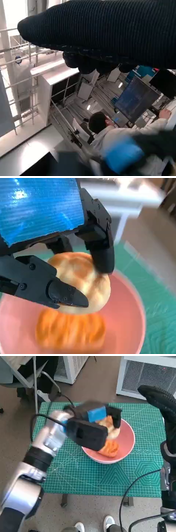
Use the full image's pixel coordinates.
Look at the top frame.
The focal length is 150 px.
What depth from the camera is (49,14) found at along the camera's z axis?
74 mm

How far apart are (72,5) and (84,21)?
11 mm

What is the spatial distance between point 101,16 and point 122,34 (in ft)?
0.04

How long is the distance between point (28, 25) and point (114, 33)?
1.96 inches

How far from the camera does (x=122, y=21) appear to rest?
5.9cm

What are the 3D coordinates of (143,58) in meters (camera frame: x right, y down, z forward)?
(0.023, -0.012, 0.062)

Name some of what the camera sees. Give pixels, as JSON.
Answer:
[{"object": "person", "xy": [117, 132]}]

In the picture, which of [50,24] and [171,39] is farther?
[50,24]

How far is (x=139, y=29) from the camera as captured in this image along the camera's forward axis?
0.188 ft

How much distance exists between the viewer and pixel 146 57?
0.06m

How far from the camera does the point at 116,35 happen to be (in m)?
0.06

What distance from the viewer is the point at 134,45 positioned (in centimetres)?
6.0

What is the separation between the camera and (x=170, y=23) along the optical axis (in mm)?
52

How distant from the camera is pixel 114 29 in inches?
2.41

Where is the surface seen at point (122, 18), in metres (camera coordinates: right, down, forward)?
(0.014, -0.028, 0.059)
